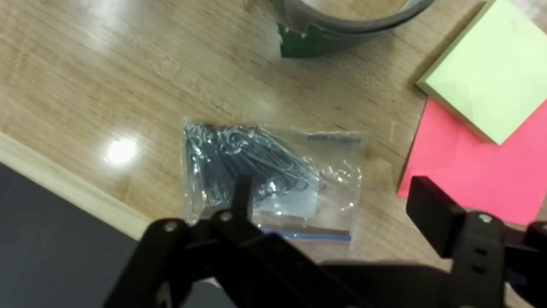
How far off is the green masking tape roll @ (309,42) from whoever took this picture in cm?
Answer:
Somewhere near 13.6 cm.
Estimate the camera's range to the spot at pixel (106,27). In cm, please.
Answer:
I'd estimate 17.3 cm.
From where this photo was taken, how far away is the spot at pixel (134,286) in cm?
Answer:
Close to 8.2 cm.
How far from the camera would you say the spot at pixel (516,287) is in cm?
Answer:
Approximately 11.5 cm.
